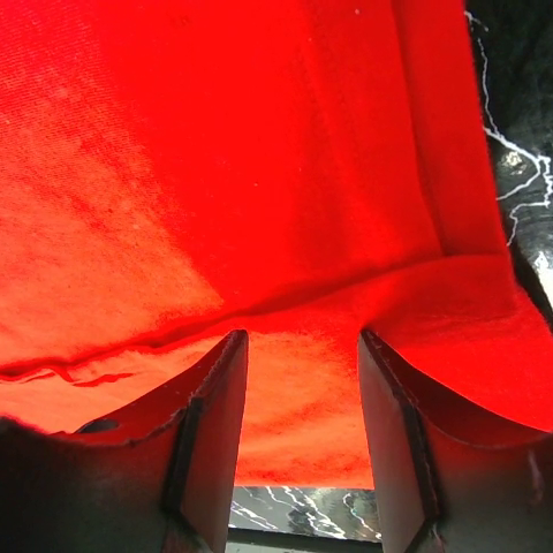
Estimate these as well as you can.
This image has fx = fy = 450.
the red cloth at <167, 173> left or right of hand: left
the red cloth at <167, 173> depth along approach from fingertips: 0.6 inches
